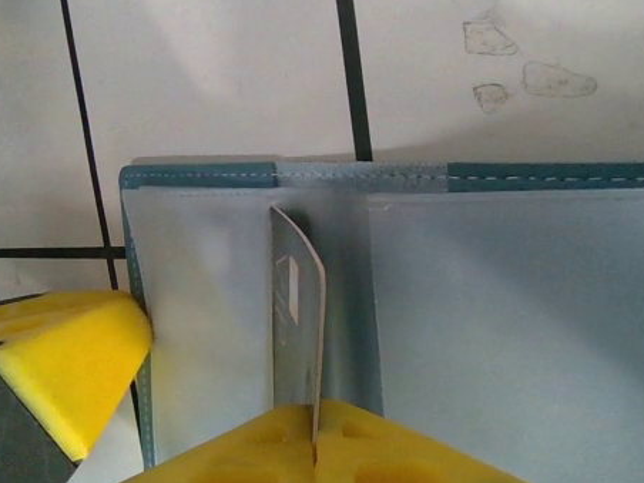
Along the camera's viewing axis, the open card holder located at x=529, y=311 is 9.5cm out.
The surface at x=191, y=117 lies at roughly 14.0cm from the camera.
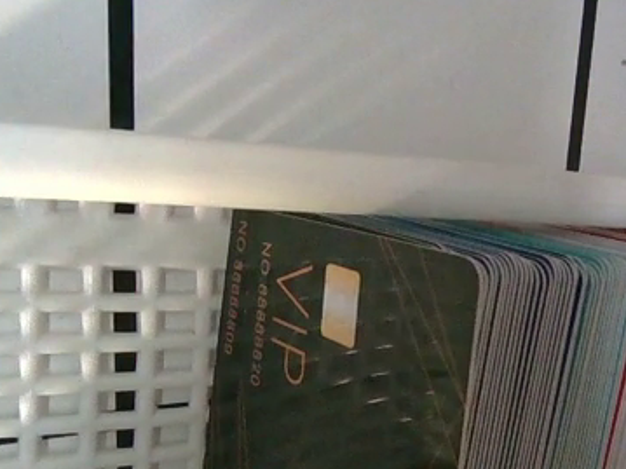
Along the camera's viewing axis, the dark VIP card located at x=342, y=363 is 9.7cm out.
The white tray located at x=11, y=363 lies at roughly 12.2cm from the camera.
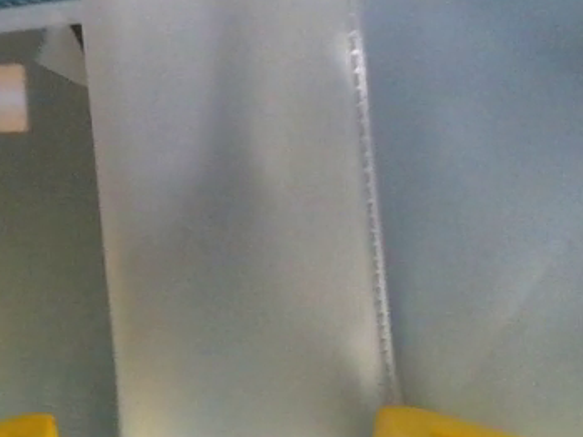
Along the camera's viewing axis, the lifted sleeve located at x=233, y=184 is 8.6cm out.
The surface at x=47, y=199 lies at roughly 10.5cm from the camera.
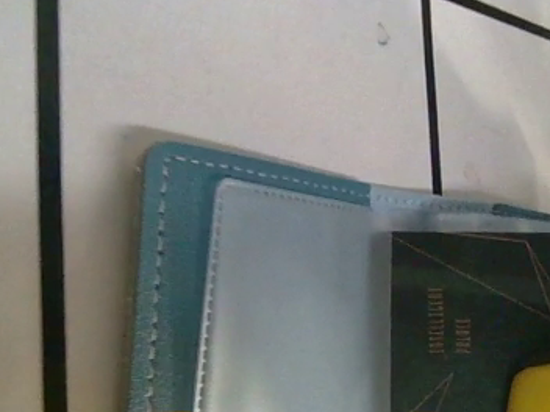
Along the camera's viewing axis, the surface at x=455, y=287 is 13.9cm out.
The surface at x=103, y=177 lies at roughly 10.3cm from the camera.
